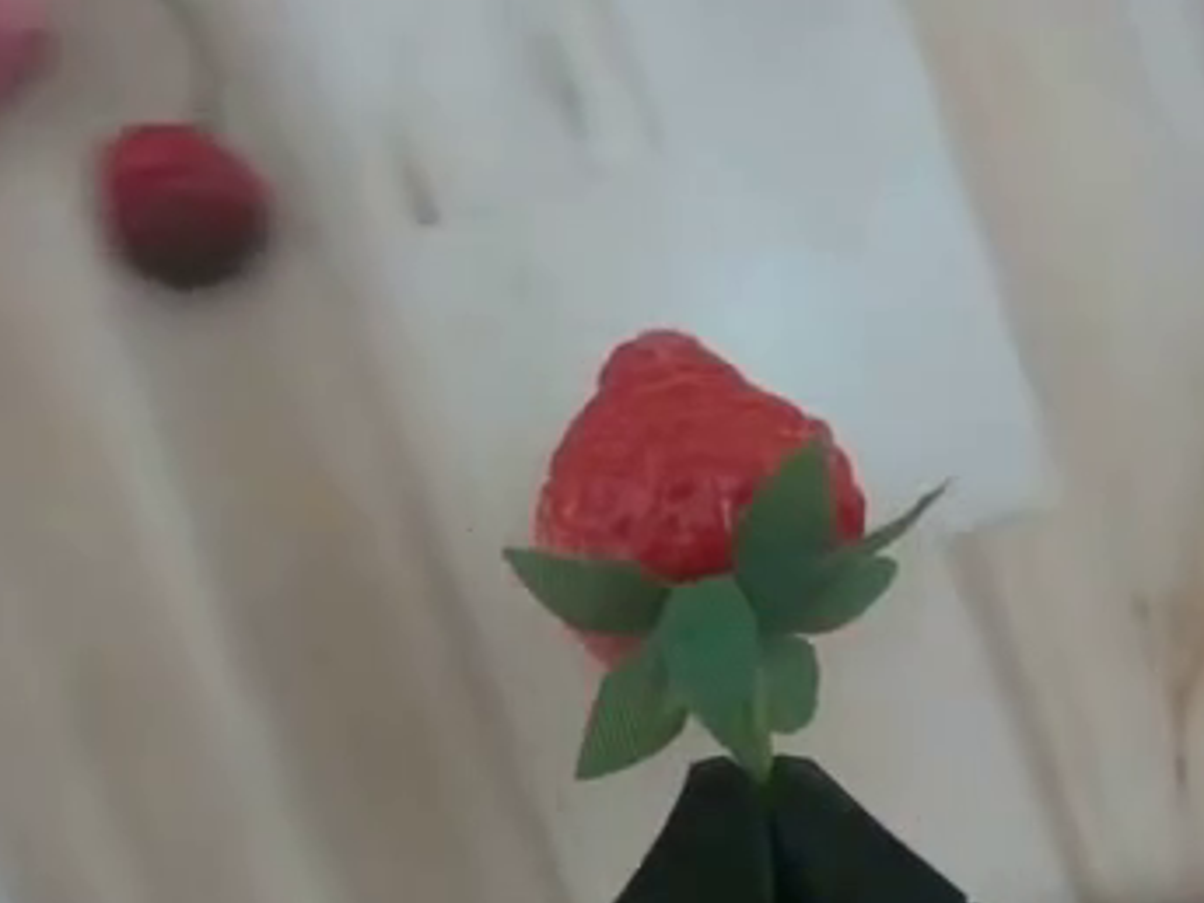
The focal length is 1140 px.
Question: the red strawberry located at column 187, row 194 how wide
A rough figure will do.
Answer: 2 cm

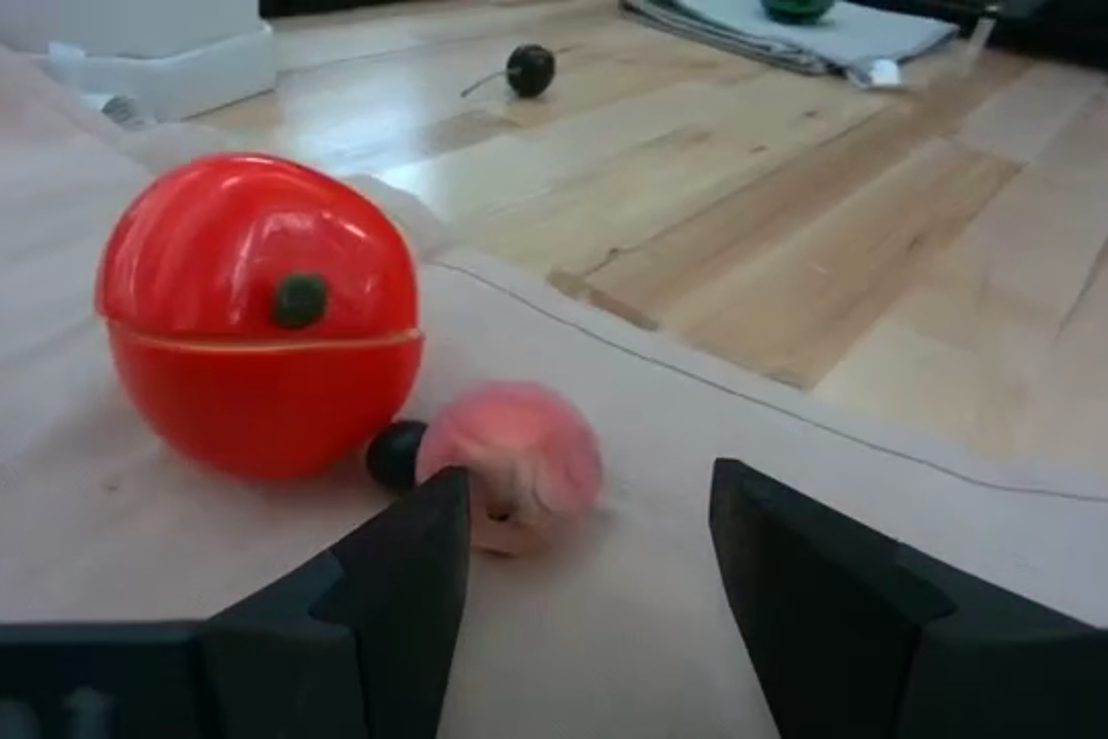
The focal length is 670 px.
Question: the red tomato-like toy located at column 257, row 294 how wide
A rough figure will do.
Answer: 6 cm

